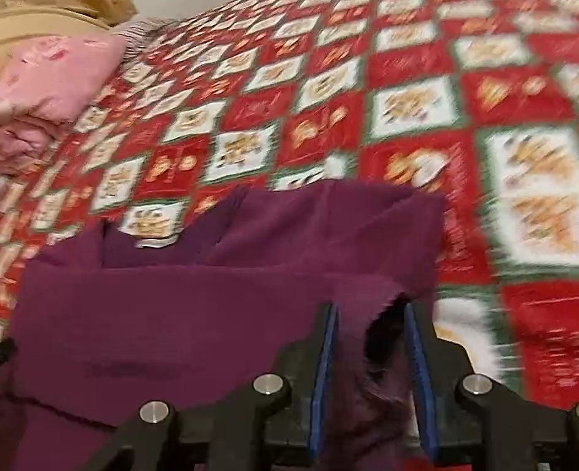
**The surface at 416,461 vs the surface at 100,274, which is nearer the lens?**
surface at 416,461

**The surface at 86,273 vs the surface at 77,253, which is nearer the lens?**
surface at 86,273

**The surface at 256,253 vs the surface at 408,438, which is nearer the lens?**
surface at 408,438

